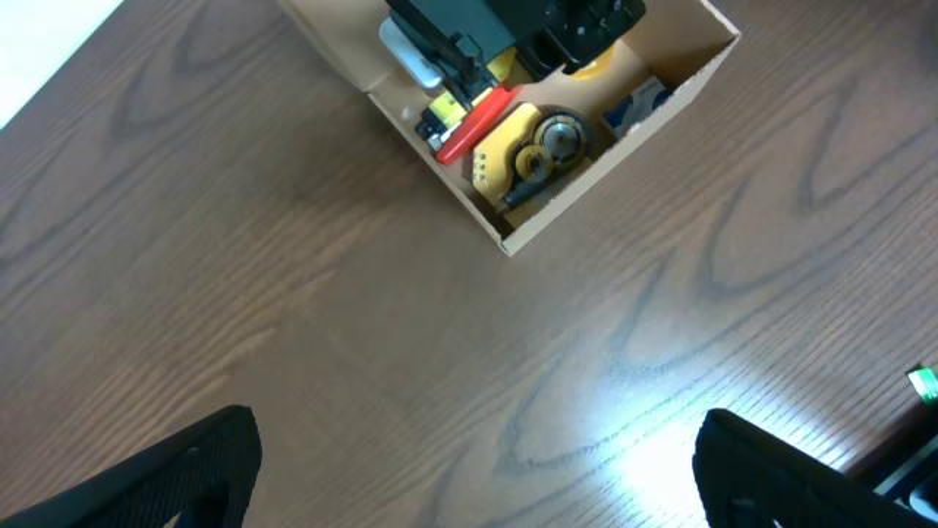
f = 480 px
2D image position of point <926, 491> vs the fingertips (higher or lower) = Lower.
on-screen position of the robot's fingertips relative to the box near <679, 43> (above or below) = Below.
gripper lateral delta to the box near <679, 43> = Right 14 centimetres.
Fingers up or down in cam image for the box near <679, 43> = Up.
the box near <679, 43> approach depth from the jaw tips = 28 centimetres.
